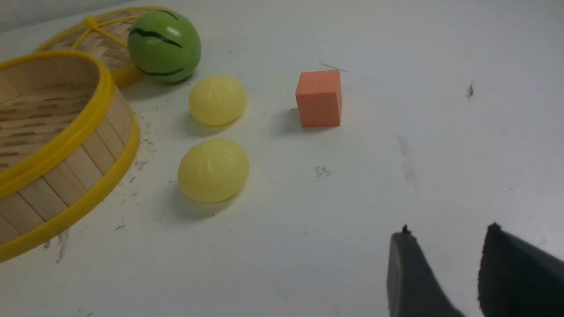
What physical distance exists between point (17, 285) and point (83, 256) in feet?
0.158

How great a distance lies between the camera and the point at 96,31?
0.513 meters

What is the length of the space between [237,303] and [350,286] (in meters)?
0.069

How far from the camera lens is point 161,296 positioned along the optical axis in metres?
0.258

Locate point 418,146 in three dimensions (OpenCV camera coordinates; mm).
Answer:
(100, -15, 312)

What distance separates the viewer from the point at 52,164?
0.291 metres

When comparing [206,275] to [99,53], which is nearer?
[206,275]

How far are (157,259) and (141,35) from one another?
24.3 cm

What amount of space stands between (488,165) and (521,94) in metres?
0.091

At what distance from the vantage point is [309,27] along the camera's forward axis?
49.7 centimetres

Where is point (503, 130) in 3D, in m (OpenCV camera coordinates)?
(0.162, -0.027, 0.306)

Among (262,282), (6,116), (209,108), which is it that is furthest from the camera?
(6,116)

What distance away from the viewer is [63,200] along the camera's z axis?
0.310 meters

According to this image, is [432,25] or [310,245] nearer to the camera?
[310,245]

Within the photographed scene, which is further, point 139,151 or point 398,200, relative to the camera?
point 139,151

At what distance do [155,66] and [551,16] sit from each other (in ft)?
1.349

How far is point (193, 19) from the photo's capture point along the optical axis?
58.6cm

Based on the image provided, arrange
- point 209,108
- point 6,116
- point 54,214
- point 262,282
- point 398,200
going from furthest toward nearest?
point 6,116
point 209,108
point 54,214
point 398,200
point 262,282

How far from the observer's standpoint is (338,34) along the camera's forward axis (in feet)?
1.546

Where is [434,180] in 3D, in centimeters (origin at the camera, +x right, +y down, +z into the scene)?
(10.2, 1.1, 28.4)

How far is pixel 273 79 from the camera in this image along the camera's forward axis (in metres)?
0.426

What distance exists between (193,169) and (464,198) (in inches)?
7.43

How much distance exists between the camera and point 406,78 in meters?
0.380
